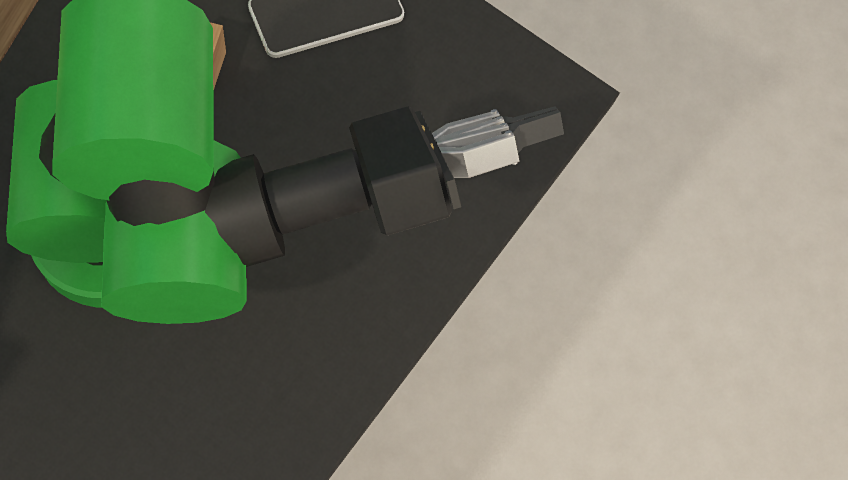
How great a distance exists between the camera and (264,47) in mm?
957

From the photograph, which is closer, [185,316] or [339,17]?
[185,316]

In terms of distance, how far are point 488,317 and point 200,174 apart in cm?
126.9

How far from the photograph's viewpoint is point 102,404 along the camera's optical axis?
32.32 inches

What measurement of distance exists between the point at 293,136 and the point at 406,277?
172 millimetres

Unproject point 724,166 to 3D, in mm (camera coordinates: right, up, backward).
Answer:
(619, 151, -2043)

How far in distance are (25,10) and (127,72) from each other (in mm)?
411

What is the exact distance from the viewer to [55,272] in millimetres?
820

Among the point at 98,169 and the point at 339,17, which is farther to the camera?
the point at 339,17

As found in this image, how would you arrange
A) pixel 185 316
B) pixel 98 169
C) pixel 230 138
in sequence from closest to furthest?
pixel 98 169
pixel 185 316
pixel 230 138

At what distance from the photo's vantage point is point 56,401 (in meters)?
0.82

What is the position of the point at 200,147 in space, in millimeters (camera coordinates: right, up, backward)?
(-139, 57, -616)

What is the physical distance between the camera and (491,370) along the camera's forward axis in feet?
6.00

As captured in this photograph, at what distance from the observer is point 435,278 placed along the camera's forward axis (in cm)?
89.5

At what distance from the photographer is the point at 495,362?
1.84 meters

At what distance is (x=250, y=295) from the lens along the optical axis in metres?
0.87

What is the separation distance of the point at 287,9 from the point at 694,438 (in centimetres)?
122.0

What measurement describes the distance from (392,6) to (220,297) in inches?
16.42

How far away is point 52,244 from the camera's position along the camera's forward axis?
2.402 ft

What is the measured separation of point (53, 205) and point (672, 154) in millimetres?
1563

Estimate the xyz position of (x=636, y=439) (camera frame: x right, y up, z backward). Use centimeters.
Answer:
(38.9, -36.5, -181.5)

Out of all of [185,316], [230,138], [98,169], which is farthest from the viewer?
[230,138]
